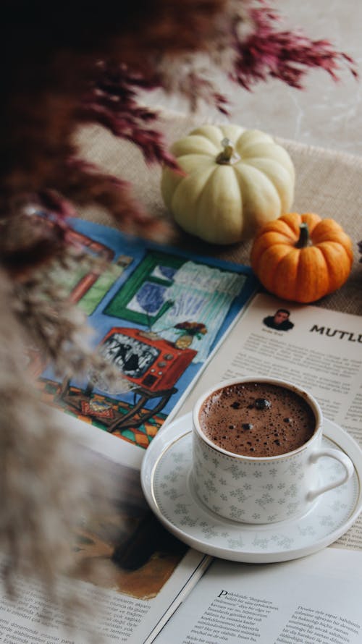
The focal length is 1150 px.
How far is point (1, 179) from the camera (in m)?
0.39
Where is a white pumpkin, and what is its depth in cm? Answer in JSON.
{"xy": [227, 182], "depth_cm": 79.6}
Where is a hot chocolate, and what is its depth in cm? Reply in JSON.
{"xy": [257, 419], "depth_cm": 61.6}
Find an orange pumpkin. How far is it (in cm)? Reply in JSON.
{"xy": [302, 257], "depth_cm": 76.4}
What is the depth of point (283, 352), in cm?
73.1
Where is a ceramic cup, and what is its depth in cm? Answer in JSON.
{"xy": [263, 474], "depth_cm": 59.0}
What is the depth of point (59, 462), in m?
0.39
